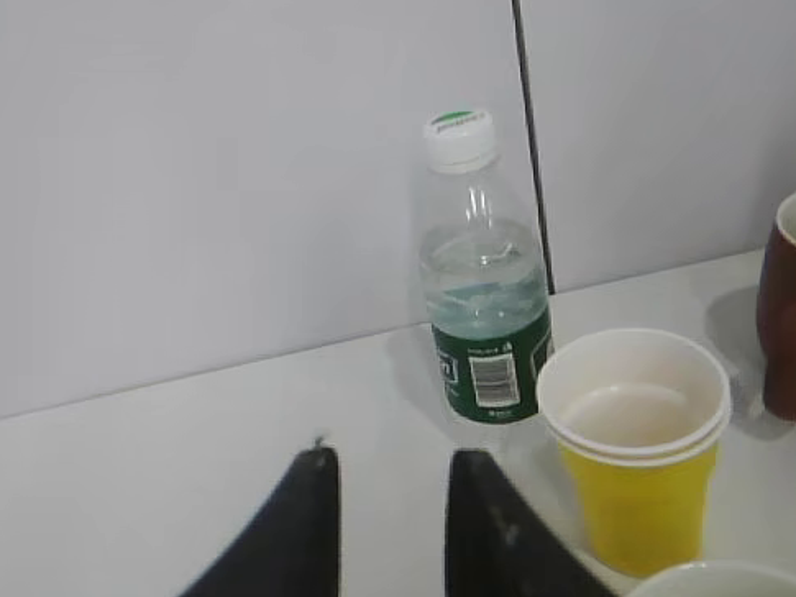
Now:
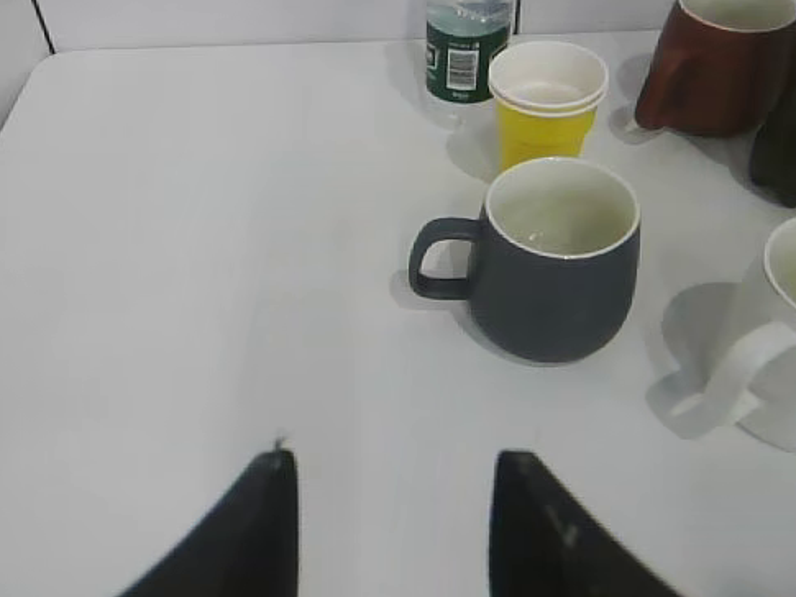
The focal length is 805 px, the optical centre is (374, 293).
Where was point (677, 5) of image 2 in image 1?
[777, 235]
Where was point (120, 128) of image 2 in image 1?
[42, 534]
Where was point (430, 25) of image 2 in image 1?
[439, 329]
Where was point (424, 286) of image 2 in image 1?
out of view
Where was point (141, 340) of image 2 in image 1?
out of view
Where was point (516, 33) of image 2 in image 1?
[552, 294]
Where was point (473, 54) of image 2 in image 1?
[506, 359]
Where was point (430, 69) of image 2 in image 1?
[450, 383]
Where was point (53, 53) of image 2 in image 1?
out of view
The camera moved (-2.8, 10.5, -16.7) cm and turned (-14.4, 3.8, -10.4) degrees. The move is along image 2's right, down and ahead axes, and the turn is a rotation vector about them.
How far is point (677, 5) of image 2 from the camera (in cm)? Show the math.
Match in image 1: (777, 235)
Lens distortion: small
Without the rotation = (777, 235) rotated by (14.4, -3.8, 10.4) degrees = (749, 101)
Parallax in y = 101 - 5 = 96 px
Pixels from centre = 101 - 293 = -192 px
Depth = (focal length · move down - pixels from centre · move ahead) / parallax = (805 · 10.5 - (-192) · (-16.7)) / 96 = (8452.5 - 3206.4) / 96 = 5246.1 / 96 = 54.6 cm
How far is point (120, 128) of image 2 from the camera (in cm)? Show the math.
Match in image 1: (42, 534)
Lens distortion: small
Without the rotation = (42, 534) rotated by (14.4, -3.8, 10.4) degrees = (-30, 262)
Parallax in x = -30 - 120 = -150 px
Pixels from centre = -30 - 374 = -404 px
Depth = (focal length · move right - pixels from centre · move ahead) / parallax = (805 · (-2.8) - (-404) · (-16.7)) / (-150) = (-2254 - 6746.8) / (-150) = -9000.8 / (-150) = 60.0 cm
